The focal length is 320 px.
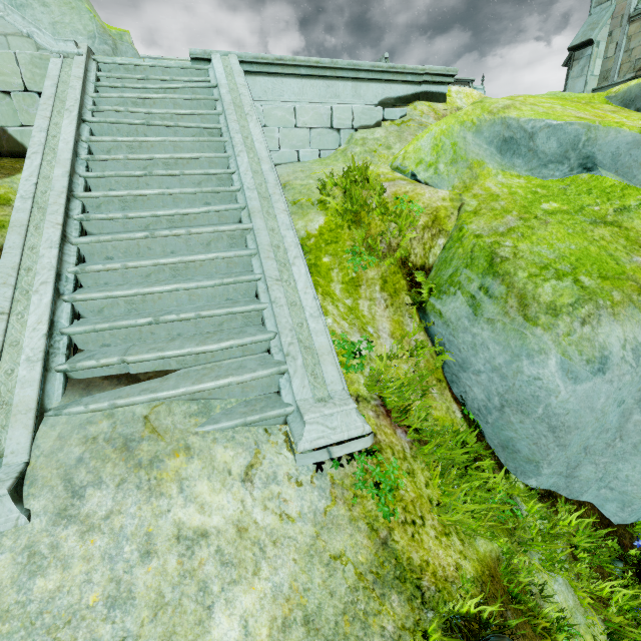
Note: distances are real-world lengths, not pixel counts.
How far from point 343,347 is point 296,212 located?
266 cm

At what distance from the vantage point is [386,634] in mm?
2328

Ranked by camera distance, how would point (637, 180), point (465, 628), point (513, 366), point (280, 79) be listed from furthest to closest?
point (280, 79), point (637, 180), point (513, 366), point (465, 628)

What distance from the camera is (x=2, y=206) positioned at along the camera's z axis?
13.2 feet

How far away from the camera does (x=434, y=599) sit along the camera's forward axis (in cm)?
250

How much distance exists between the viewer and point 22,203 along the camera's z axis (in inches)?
142

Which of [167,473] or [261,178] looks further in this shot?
[261,178]

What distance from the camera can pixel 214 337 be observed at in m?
3.40

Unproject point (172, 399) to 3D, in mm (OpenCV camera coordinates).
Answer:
(-1372, 730, 2977)

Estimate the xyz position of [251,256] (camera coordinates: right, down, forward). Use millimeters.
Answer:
(-853, -791, 3984)

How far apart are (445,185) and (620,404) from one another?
13.4 ft

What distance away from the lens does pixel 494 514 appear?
3295 millimetres

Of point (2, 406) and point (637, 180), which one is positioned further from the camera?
point (637, 180)

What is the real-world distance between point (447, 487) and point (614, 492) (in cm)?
253

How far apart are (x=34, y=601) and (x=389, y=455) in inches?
111

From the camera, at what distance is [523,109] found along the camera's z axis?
18.8 ft

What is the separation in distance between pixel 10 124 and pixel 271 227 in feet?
17.0

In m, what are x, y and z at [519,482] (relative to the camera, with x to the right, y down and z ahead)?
(2.64, 2.15, 4.25)

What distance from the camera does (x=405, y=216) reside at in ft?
15.9

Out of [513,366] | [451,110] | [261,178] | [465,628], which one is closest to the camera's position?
[465,628]

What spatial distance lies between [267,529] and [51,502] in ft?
5.10

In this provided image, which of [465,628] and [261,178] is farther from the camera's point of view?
[261,178]

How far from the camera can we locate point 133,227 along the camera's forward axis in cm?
405
